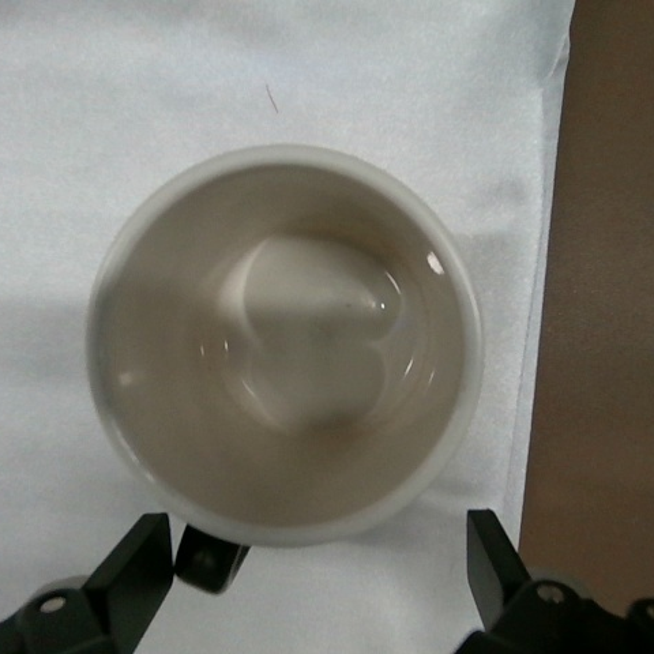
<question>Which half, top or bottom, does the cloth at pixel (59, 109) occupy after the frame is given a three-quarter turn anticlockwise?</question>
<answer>top</answer>
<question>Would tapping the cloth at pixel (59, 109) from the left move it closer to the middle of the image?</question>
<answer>yes</answer>
